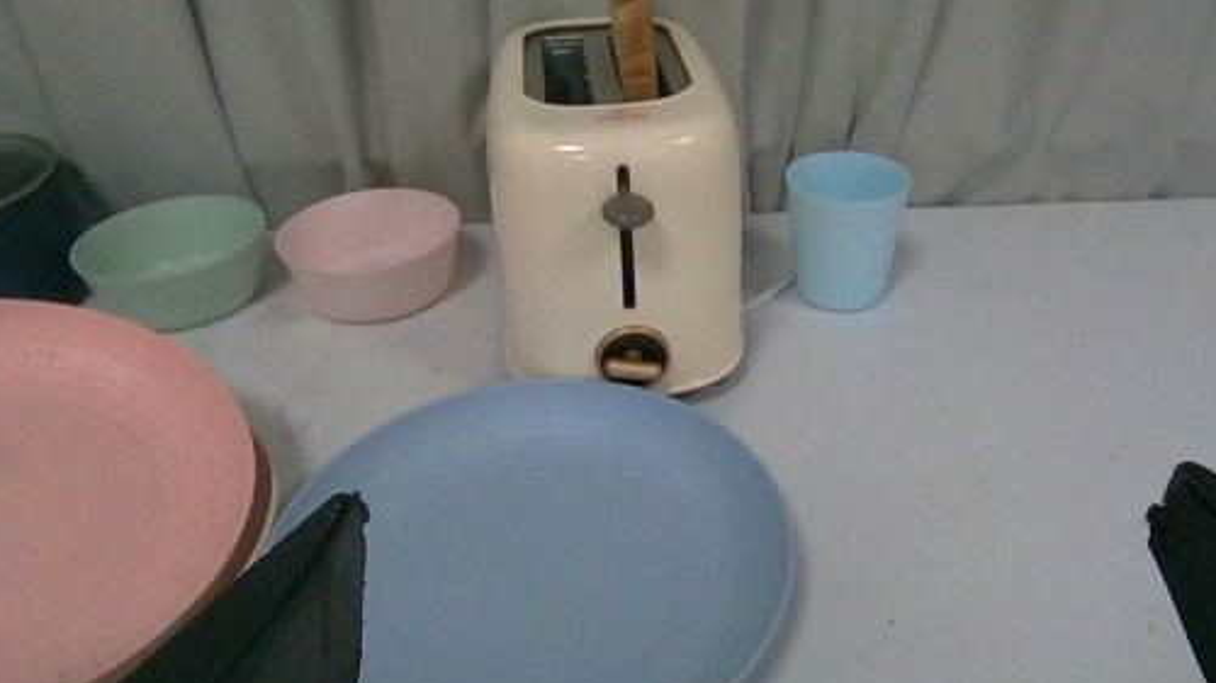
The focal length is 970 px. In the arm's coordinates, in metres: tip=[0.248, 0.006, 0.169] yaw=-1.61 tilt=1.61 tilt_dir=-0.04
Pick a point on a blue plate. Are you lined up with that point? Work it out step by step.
Blue plate: at (548, 574)
Spot straight below the gripper: below the picture
Gap right in the picture ≈ -0.059 m
Gap up in the picture ≈ 0.243 m
Picture right, in the arm's axes = (cos(yaw), sin(yaw)) = (cos(-1.61), sin(-1.61)) = (-0.039, -0.999)
Picture up, in the arm's axes = (-sin(yaw), cos(yaw)) = (0.999, -0.039)
Move = gap right · picture right + gap up · picture up = -0.059 · (-0.039, -0.999) + 0.243 · (0.999, -0.039) = (0.245, 0.049) m
New position = tip + move = (0.248, 0.006) + (0.245, 0.049) = (0.493, 0.055) m
Distance to move = √(0.245² + 0.049²) = 0.250 m
Lined up (within 0.02 m)? 0.250 ≥ 0.02, so no
